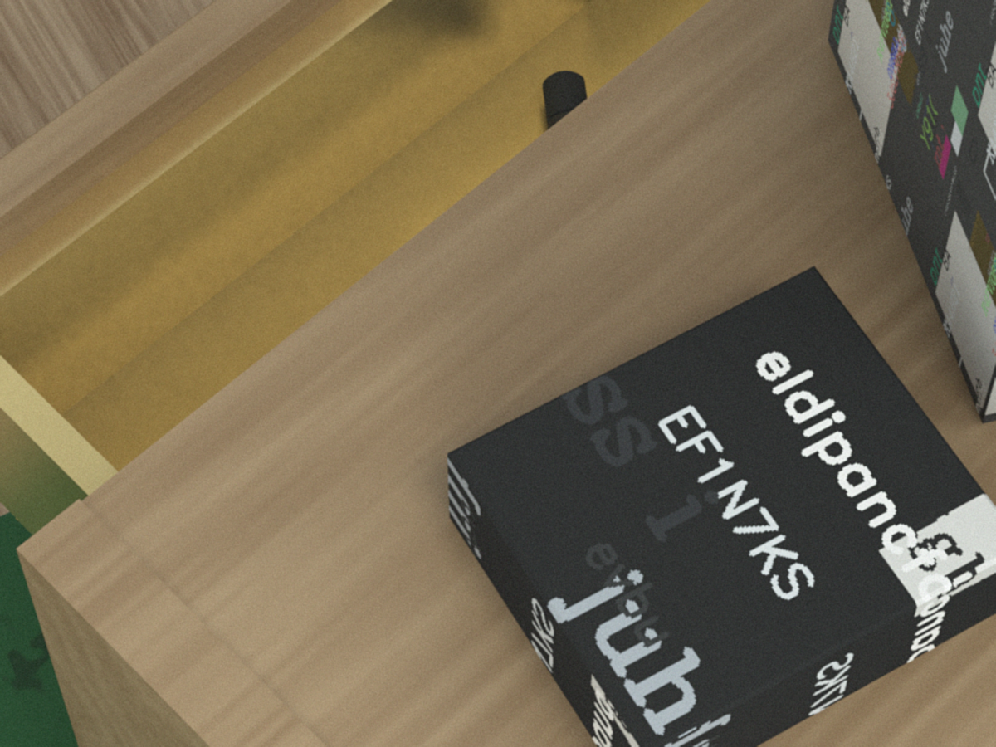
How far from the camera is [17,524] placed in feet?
2.656

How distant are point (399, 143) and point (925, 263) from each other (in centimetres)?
17.4

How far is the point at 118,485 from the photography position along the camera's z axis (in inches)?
22.90

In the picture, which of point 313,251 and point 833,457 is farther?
point 313,251

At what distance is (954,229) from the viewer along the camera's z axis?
57.6cm

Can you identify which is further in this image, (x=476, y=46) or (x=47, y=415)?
(x=476, y=46)

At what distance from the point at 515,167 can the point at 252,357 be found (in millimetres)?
112

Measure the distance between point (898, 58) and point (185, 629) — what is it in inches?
7.04

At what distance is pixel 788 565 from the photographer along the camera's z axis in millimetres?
542

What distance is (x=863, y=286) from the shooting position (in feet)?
1.983

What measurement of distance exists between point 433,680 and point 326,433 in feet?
0.189

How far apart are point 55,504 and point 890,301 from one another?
0.186 meters

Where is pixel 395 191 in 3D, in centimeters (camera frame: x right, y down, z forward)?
(-2.5, -4.5, 72.7)

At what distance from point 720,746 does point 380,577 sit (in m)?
0.076

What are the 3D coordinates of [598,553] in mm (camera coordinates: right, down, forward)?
(18, 33, 543)

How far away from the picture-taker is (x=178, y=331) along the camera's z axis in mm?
707

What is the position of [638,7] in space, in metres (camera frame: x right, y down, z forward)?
(0.036, -0.093, 0.755)

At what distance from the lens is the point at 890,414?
0.558 meters

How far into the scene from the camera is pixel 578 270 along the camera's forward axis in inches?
23.88

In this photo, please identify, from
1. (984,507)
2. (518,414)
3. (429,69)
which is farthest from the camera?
(429,69)

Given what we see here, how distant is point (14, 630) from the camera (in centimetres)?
79.4

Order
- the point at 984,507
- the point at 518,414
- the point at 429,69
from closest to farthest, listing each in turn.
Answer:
the point at 984,507, the point at 518,414, the point at 429,69
